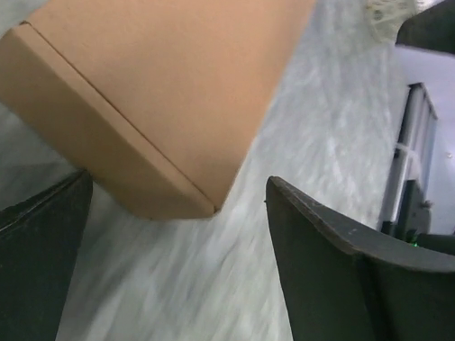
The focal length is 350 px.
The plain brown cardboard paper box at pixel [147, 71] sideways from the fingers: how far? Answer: Left: 0.9 cm.
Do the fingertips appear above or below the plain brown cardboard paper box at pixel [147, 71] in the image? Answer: Below.
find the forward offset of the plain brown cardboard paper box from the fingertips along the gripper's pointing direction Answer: 1.5 cm.
